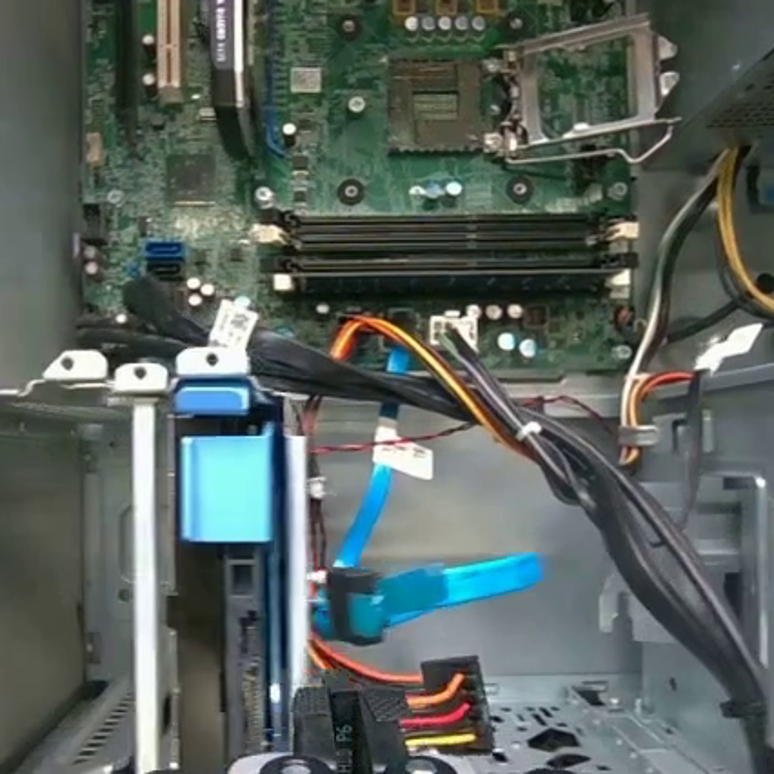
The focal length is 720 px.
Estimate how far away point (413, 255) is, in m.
0.313
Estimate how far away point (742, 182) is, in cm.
32.6
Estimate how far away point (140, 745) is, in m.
0.180
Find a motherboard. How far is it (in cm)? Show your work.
Pixel: (289, 162)
Edges: (84, 189), (631, 189)
Span in the image = 631 - 84 = 547 px
True span ≈ 24.2 cm
Depth = focal length * true span / span in the image = 720 * 24.2 / 547 = 31.9 cm
